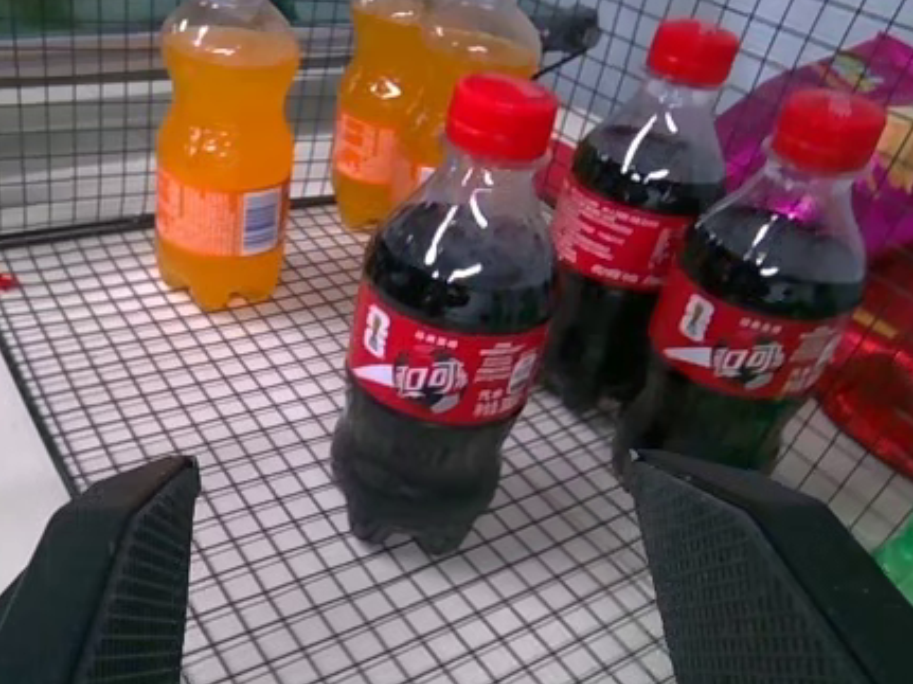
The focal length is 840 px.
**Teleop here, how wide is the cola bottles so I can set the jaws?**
5.9 centimetres

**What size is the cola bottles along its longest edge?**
15.1 centimetres

